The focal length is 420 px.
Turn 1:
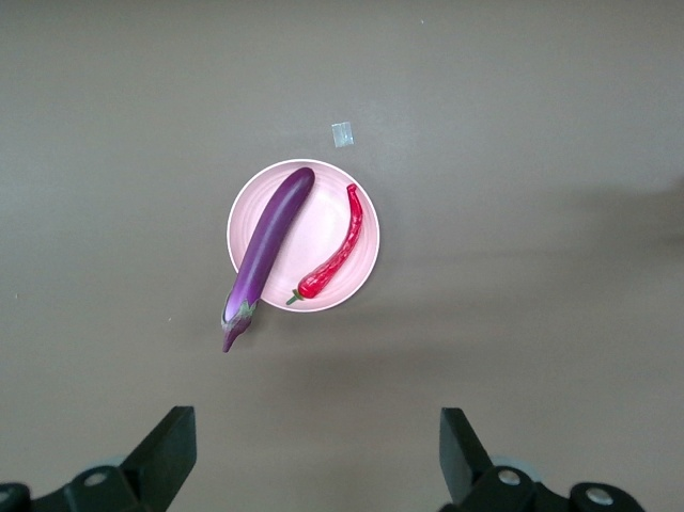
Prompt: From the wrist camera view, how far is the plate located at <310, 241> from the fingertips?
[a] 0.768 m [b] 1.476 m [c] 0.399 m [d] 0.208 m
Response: [c] 0.399 m

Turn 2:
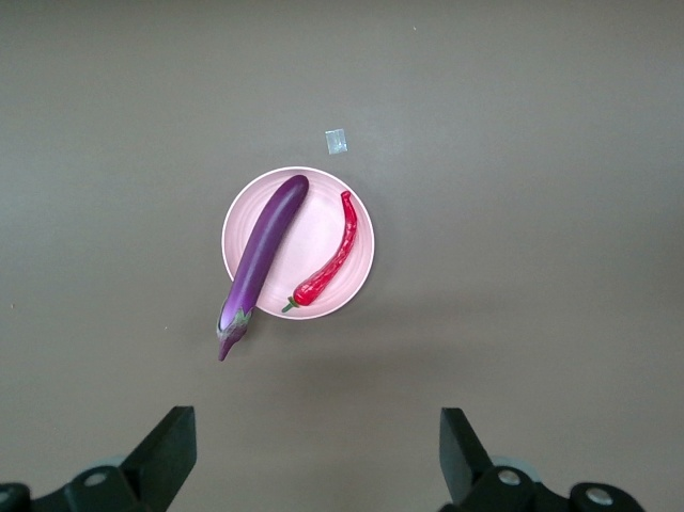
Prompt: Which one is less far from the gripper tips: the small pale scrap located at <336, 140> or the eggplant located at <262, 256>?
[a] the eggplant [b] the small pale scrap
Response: [a] the eggplant

